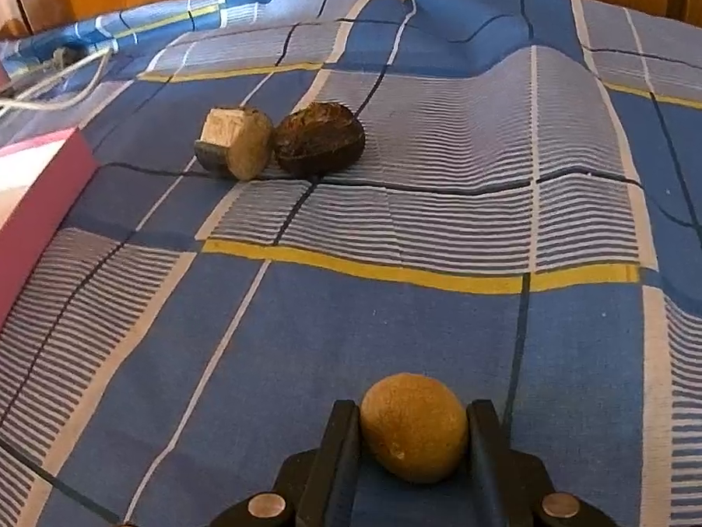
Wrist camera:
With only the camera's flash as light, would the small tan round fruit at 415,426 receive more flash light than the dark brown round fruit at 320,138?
yes
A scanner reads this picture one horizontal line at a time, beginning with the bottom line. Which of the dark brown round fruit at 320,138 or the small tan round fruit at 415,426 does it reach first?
the small tan round fruit
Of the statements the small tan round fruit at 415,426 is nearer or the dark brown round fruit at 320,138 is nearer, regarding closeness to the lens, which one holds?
the small tan round fruit is nearer
